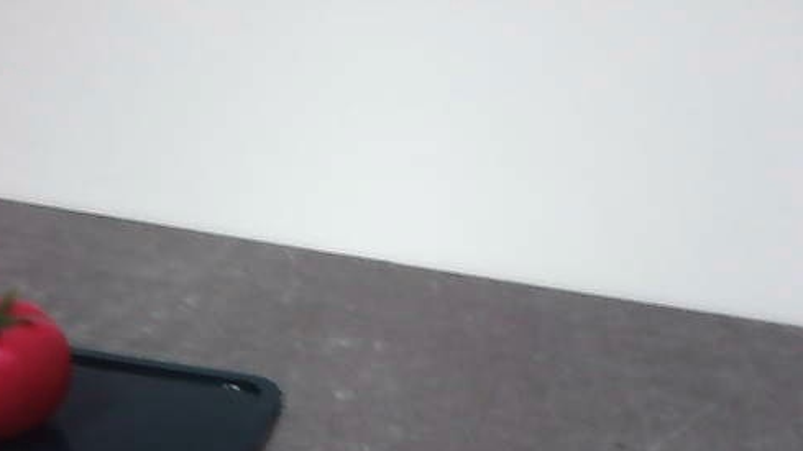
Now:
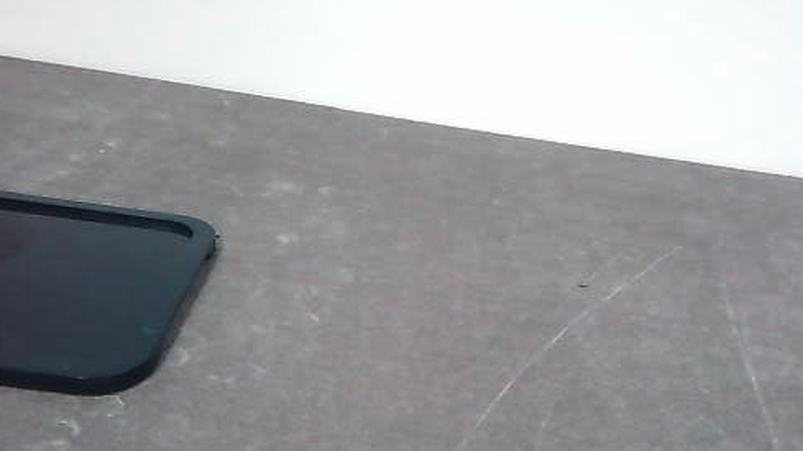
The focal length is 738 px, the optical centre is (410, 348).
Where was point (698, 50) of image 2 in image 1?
[727, 214]
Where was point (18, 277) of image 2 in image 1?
[106, 437]
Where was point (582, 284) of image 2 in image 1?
[619, 444]
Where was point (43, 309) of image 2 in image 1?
out of view
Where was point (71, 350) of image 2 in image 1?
out of view
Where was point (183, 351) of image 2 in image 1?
out of view
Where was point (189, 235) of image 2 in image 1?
[256, 393]
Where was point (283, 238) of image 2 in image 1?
[340, 395]
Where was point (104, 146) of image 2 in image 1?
[183, 304]
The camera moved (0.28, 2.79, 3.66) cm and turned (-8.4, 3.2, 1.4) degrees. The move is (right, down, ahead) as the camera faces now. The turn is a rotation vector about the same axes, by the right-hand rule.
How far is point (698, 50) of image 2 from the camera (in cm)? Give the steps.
Match in image 1: (727, 214)
Lens distortion: small
Corrected for the turn = (727, 214) rotated by (8.4, -3.2, -1.4) degrees = (686, 95)
Parallax in y = 95 - 50 = 45 px
Pixels from centre = 95 - 348 = -253 px
Depth = (focal length · move down - pixels from centre · move ahead) / parallax = (738 · 2.79 - (-253) · 3.66) / 45 = (2059.02 - (-925.98)) / 45 = 2985 / 45 = 66.3 cm
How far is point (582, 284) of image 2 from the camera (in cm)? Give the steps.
Match in image 1: (619, 444)
Lens distortion: small
Corrected for the turn = (619, 444) rotated by (8.4, -3.2, -1.4) degrees = (575, 330)
Parallax in y = 330 - 284 = 46 px
Pixels from centre = 330 - 348 = -18 px
Depth = (focal length · move down - pixels from centre · move ahead) / parallax = (738 · 2.79 - (-18) · 3.66) / 46 = (2059.02 - (-65.88)) / 46 = 2124.9 / 46 = 46.2 cm
